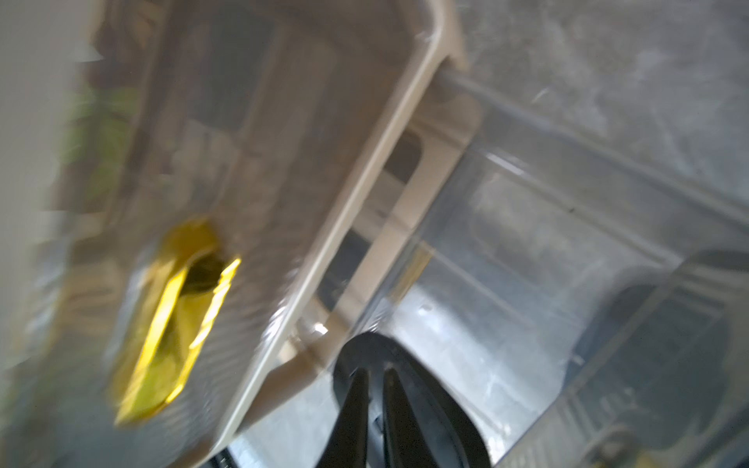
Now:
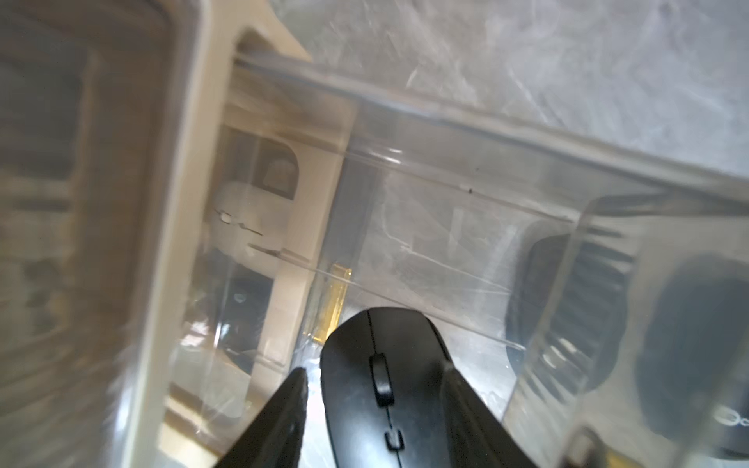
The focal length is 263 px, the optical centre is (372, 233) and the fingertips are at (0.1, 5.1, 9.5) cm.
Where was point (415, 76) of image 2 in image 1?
[544, 94]
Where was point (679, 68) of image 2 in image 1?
out of view
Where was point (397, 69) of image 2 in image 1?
[526, 84]
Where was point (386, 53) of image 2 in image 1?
[519, 67]
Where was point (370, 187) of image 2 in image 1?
[466, 187]
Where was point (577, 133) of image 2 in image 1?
[718, 189]
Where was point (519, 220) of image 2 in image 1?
[614, 255]
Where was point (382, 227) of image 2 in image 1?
[468, 227]
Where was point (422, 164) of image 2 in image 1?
[531, 176]
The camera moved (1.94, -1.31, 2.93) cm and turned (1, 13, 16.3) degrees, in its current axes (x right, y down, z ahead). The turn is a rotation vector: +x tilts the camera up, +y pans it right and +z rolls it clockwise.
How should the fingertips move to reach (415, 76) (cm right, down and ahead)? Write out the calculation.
Same point in image 1: (544, 94)
Lens distortion: small, but non-square pixels can throw off triangulation
Depth by eye ≈ 19.9 cm
Right of the camera ≈ 3.3 cm
Down from the camera ≈ -11.1 cm
From the fingertips = (right, down, depth) − fingertips = (3.3, -11.1, 19.9) − (0.1, 5.1, 9.5) = (3.2, -16.2, 10.4) cm
If I closed now, would that point be between the fingertips? no
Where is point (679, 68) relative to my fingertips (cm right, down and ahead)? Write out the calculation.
Same point in image 1: out of view, so can't triangulate
Depth by eye ≈ 16.0 cm
Right of the camera ≈ 18.8 cm
Down from the camera ≈ -9.4 cm
From the fingertips = (right, down, depth) − fingertips = (18.8, -9.4, 16.0) − (0.1, 5.1, 9.5) = (18.7, -14.5, 6.5) cm
If I closed now, would that point be between the fingertips? no
